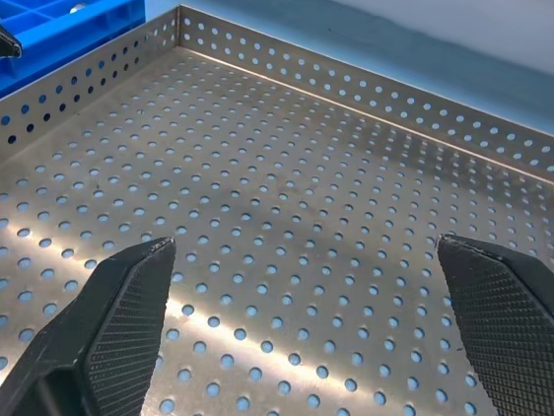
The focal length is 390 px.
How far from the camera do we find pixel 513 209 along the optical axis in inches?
13.93

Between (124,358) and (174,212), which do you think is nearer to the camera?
(124,358)

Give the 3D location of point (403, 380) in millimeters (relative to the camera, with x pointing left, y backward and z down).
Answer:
(-71, -222, 97)

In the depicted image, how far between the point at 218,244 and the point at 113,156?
0.375ft

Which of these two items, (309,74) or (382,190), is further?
(309,74)

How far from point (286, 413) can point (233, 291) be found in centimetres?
7.4

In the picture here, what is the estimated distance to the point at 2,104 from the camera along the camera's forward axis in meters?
0.25

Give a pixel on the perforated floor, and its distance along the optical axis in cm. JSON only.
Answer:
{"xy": [277, 165], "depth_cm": 33.2}

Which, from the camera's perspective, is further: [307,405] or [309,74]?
[309,74]

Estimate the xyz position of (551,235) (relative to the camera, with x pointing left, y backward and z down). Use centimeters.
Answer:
(-23.5, -34.1, 2.3)

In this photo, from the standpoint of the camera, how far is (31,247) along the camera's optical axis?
0.23 meters

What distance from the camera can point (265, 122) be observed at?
14.59 inches

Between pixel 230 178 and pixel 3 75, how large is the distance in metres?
0.17

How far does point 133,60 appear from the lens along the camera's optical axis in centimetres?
36.6

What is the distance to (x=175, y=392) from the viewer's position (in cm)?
19.0

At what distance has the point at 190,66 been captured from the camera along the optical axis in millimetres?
409

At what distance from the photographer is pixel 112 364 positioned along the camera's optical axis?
0.07 m

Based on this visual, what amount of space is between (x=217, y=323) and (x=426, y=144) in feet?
0.94
